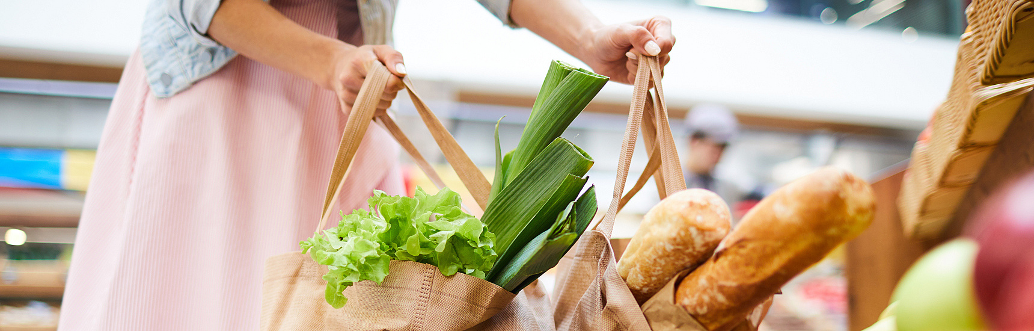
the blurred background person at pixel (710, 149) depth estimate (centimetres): 327.6
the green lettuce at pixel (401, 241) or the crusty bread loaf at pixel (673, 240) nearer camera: crusty bread loaf
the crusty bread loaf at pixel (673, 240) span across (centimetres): 7.0
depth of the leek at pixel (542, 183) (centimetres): 78.3
